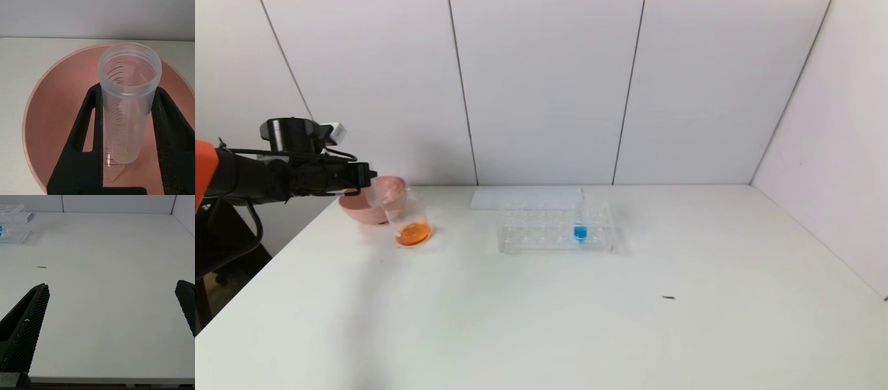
In the depth comparison of the spot at pixel [64, 65] and the spot at pixel [105, 1], the closer one is the spot at pixel [64, 65].
The Euclidean distance from the pink bowl at [59, 111] to the spot at pixel [150, 44] measures 16cm.
Seen from the camera, the spot at pixel [41, 194] lies at a depth of 21cm.
Comparing the pink bowl at [59, 111] with the spot at pixel [182, 133], the object at greater depth is the pink bowl at [59, 111].
The range from the camera to the spot at pixel [37, 37] is 29cm.
